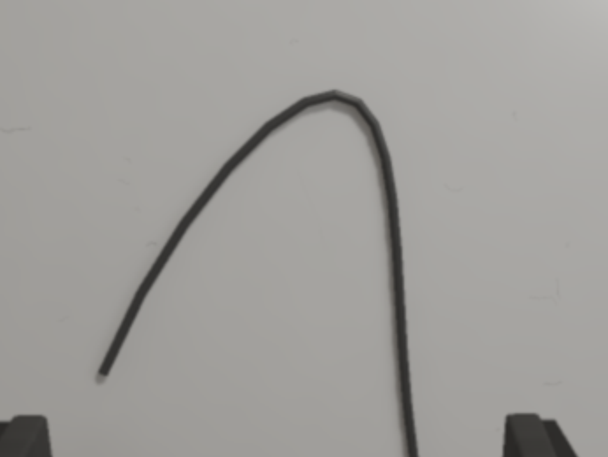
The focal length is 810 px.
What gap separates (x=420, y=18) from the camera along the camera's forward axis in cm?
24.5

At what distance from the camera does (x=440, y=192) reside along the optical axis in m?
0.254

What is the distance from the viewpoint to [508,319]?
263 mm

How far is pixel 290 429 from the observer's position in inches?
10.25

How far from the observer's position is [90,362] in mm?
250

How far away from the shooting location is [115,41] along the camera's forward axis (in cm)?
23.6

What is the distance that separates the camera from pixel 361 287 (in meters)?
0.256

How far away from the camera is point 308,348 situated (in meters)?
0.257

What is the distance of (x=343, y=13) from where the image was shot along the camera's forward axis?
0.242m
